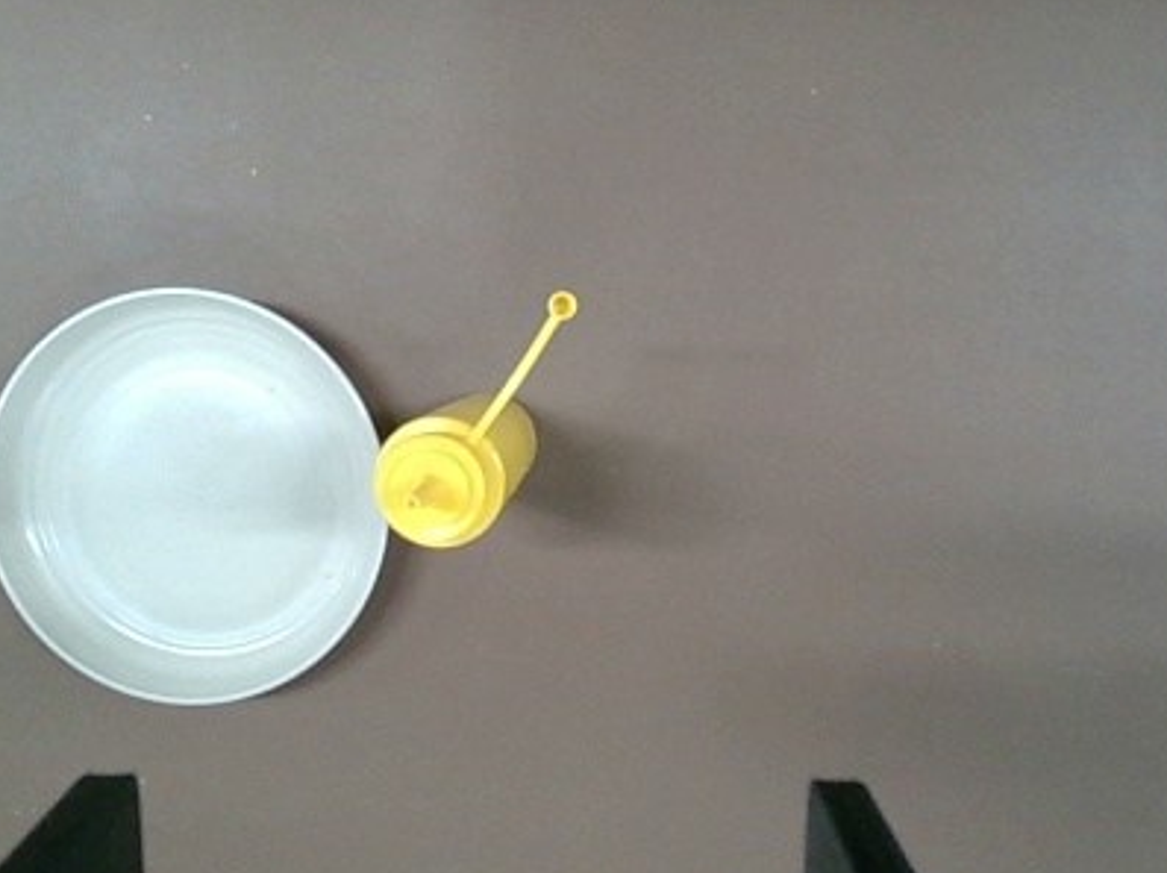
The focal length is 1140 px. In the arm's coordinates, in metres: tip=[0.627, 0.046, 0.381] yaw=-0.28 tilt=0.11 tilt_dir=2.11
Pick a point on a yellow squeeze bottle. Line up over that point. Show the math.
Yellow squeeze bottle: at (451, 462)
Where the gripper would land: (594, 483)
Offset right in the image ≈ -0.044 m
Offset up in the image ≈ 0.026 m
Image right, in the arm's axes = (cos(yaw), sin(yaw)) = (cos(-0.28), sin(-0.28)) = (0.961, -0.276)
Image up, in the arm's axes = (-sin(yaw), cos(yaw)) = (0.276, 0.961)
Move = offset right × image right + offset up × image up = -0.044 × (0.961, -0.276) + 0.026 × (0.276, 0.961) = (-0.035, 0.037) m
New position = tip + move = (0.627, 0.046) + (-0.035, 0.037) = (0.592, 0.083) m
Distance to move = √((-0.035)² + 0.037²) = 0.051 m
Lined up before moving (within 0.02 m)? 0.051 ≥ 0.02, so no
